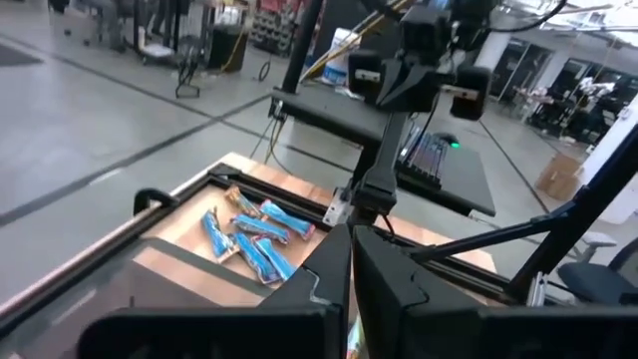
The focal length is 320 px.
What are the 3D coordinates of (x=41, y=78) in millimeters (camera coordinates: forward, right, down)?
(2821, -2476, -920)

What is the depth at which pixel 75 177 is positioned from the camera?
1.899m

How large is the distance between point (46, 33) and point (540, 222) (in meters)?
5.212

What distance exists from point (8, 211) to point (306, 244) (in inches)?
68.55

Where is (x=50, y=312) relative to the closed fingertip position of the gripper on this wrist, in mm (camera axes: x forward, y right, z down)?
(304, -362, 150)

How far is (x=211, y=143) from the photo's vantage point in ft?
8.955

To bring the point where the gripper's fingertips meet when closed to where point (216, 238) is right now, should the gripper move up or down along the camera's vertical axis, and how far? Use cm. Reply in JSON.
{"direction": "down", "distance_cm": 8.4}

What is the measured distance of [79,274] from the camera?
0.461m

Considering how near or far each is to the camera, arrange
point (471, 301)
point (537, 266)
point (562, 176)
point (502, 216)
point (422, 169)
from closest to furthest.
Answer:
point (471, 301)
point (537, 266)
point (422, 169)
point (502, 216)
point (562, 176)

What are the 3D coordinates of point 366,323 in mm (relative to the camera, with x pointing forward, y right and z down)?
(86, 12, 38)

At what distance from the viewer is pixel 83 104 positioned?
8.730 feet

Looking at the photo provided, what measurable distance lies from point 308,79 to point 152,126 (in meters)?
1.997

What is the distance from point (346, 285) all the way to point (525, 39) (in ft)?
18.361

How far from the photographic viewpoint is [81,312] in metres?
0.387

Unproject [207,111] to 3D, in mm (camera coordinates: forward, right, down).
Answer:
(3224, -1139, -713)

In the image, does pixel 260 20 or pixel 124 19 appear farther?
pixel 260 20

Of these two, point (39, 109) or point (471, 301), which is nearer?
point (471, 301)

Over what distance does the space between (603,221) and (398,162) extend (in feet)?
11.932

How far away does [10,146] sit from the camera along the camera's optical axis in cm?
197.0

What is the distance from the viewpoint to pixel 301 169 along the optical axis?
2.773 metres

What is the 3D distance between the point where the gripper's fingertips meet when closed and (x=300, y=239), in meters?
0.578

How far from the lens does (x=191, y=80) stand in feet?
12.381

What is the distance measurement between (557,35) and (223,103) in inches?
175.58

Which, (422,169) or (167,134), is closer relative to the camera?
(422,169)

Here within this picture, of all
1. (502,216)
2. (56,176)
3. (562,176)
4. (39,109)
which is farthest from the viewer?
(562,176)

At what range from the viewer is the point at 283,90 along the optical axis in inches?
42.13

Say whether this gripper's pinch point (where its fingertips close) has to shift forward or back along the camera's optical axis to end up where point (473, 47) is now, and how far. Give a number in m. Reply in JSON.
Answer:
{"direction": "forward", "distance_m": 0.324}
